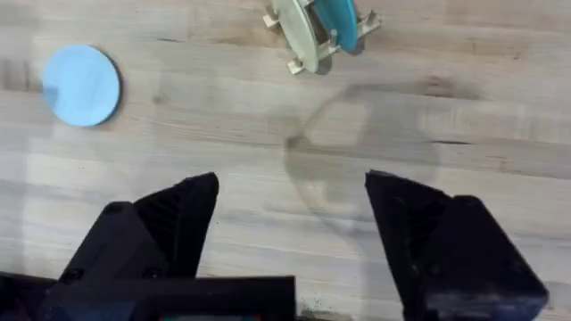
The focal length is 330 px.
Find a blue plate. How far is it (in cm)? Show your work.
Position in the image: (82, 87)
Edge pixels: (81, 45), (81, 126)
Apparent size = 126 - 45 = 81 px
True size ≈ 11.3 cm
Depth = focal length × true size / apparent size = 330 × 11.3 / 81 = 46.0 cm
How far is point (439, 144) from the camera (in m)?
0.433
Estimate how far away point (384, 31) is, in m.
0.424
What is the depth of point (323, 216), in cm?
46.0
